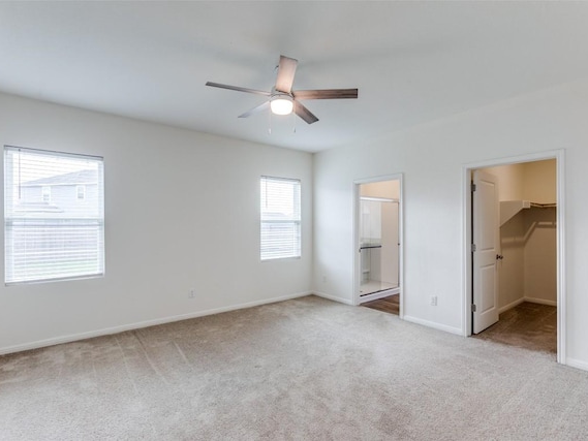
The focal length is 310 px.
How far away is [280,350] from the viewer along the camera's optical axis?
324cm

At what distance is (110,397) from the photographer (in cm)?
236

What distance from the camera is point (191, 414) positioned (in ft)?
7.08

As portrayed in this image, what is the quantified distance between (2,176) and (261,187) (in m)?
3.17

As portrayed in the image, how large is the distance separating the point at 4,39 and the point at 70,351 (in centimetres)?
285

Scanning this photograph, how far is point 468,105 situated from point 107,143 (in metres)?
4.19

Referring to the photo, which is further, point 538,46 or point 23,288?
point 23,288

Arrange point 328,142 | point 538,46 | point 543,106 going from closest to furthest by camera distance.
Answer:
point 538,46 < point 543,106 < point 328,142

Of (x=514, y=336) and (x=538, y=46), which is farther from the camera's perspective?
(x=514, y=336)

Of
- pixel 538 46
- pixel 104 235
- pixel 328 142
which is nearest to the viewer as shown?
pixel 538 46

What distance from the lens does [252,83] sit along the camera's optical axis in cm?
286

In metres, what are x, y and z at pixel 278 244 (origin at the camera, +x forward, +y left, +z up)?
(5.32, 0.27, -0.41)

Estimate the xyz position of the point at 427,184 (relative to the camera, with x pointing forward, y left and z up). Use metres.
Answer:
(4.05, -1.73, 0.47)

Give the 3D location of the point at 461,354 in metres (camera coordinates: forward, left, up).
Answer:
(3.16, -1.69, -1.36)

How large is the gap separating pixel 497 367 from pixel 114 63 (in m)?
4.29

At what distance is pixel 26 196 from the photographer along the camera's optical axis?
10.5 feet

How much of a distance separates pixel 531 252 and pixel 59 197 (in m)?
6.97

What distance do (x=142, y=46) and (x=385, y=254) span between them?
5.32 m

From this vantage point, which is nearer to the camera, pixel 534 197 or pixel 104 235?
pixel 104 235

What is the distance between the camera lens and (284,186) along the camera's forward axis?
543cm

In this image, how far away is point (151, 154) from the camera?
3.98 metres

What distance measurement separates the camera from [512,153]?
3302 millimetres

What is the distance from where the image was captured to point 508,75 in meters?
2.78
